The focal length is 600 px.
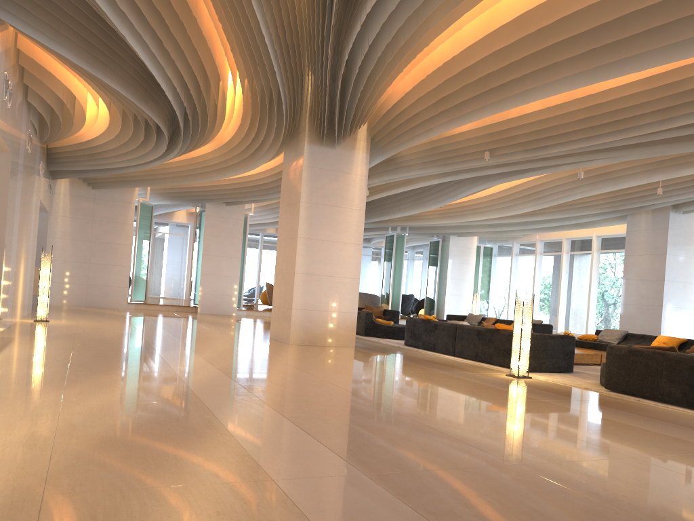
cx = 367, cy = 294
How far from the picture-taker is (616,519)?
2786 millimetres

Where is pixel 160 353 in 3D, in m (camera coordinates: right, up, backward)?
(-2.68, -0.75, -7.76)

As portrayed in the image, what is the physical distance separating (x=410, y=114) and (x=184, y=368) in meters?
5.20

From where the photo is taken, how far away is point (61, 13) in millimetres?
6682

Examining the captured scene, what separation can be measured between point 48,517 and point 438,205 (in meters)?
14.7

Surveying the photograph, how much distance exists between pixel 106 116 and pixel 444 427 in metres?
10.8

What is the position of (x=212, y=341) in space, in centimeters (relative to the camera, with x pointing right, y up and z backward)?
(-258, -77, -998)

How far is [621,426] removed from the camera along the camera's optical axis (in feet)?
16.9

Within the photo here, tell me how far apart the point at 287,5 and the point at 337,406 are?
14.3 feet

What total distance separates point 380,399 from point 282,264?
5.99 metres

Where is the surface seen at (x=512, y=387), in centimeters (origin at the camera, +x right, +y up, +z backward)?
(171, -109, -710)

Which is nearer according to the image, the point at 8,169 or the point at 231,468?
the point at 231,468

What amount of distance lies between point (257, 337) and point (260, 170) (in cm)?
565

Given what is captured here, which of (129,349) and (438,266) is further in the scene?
(438,266)

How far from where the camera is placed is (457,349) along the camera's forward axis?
34.0 feet

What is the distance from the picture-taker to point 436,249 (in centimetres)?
2356

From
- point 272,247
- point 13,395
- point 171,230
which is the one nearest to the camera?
point 13,395

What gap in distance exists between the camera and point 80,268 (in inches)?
706

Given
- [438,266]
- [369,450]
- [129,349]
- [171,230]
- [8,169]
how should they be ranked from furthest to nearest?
[171,230], [438,266], [8,169], [129,349], [369,450]

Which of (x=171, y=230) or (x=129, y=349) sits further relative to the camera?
(x=171, y=230)

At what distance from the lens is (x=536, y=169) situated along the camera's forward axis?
11.5 meters

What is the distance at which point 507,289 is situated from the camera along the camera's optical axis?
23874 mm

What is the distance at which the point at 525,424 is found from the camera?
16.1 ft
